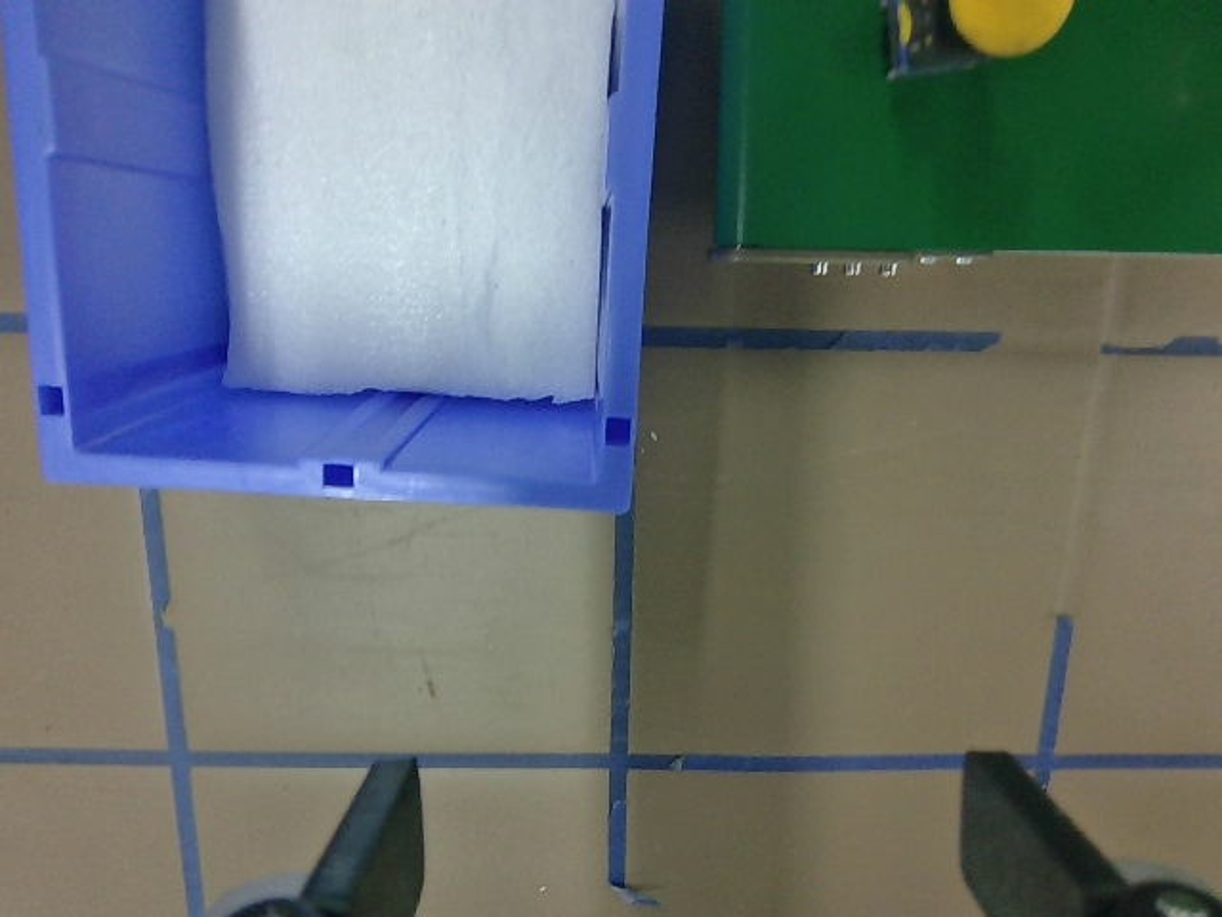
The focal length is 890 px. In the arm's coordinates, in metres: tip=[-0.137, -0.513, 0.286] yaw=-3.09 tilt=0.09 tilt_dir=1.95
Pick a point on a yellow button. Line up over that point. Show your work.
Yellow button: pixel (1024, 37)
Where the gripper would land: (626, 459)
Error right in the picture ≈ 0.129 m
Error up in the picture ≈ 0.166 m
Picture right, in the arm's axes = (cos(yaw), sin(yaw)) = (cos(-3.09), sin(-3.09)) = (-0.999, -0.052)
Picture up, in the arm's axes = (-sin(yaw), cos(yaw)) = (0.052, -0.999)
Move = error right * picture right + error up * picture up = 0.129 * (-0.999, -0.052) + 0.166 * (0.052, -0.999) = (-0.120, -0.173) m
Target = tip + move = (-0.137, -0.513) + (-0.120, -0.173) = (-0.257, -0.686) m
Distance to move = sqrt((-0.120)^2 + (-0.173)^2) = 0.211 m
Lined up before the move (within 0.02 m)? 0.211 >= 0.02, so no
